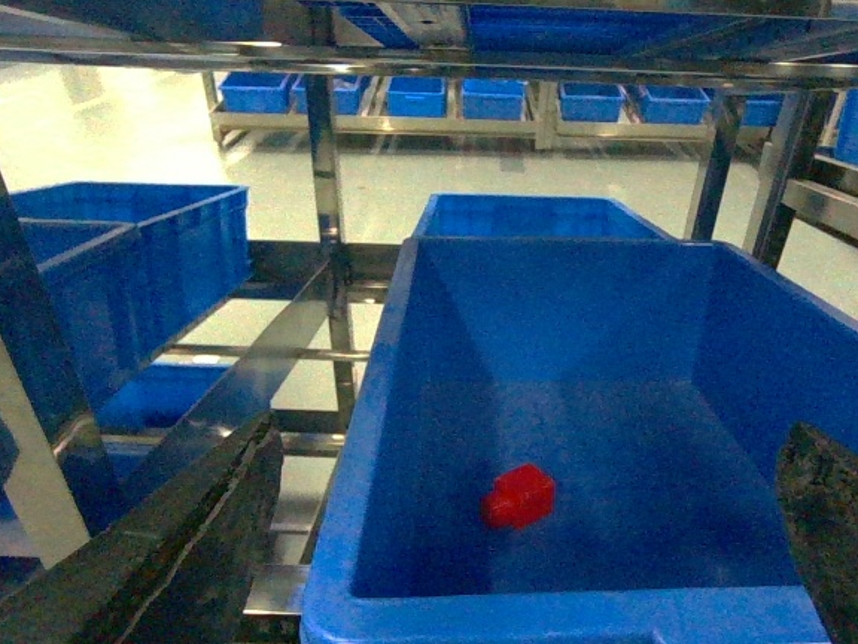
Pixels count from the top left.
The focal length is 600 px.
- Is the fingertip distance to the red block shorter than 28 centimetres? True or false?
- False.
